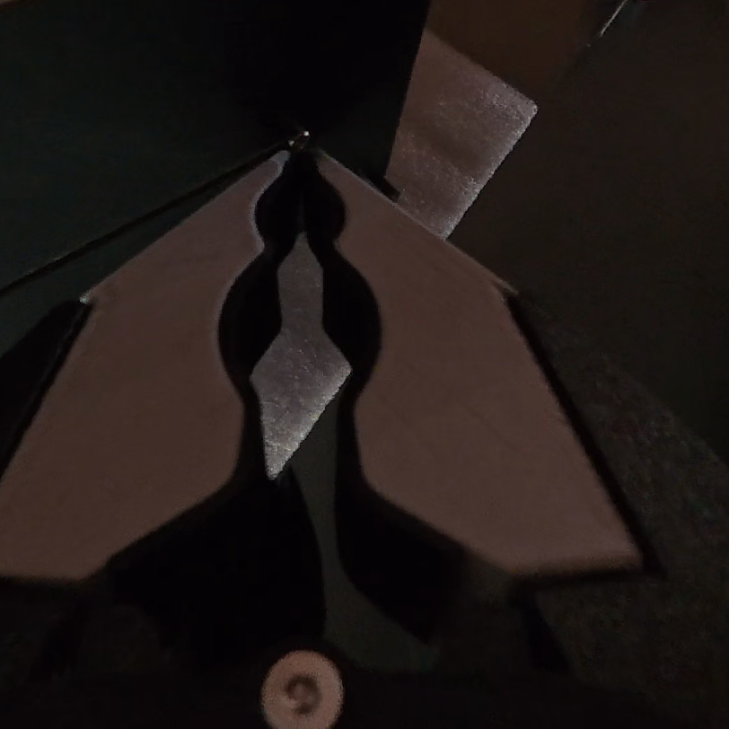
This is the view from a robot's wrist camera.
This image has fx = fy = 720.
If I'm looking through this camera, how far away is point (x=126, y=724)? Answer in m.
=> 0.055 m
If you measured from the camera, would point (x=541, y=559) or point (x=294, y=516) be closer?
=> point (x=541, y=559)
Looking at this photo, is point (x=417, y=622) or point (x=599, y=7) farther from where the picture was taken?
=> point (x=599, y=7)
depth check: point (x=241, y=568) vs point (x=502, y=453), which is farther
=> point (x=241, y=568)
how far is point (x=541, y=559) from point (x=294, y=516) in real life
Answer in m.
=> 0.104 m
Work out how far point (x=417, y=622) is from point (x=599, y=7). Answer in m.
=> 0.218 m
